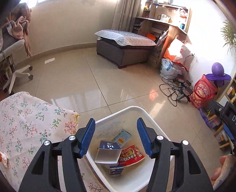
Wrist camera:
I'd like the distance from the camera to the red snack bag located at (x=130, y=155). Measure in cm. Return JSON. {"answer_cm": 33.8}
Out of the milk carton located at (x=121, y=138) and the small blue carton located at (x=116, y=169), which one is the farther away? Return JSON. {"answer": "milk carton"}
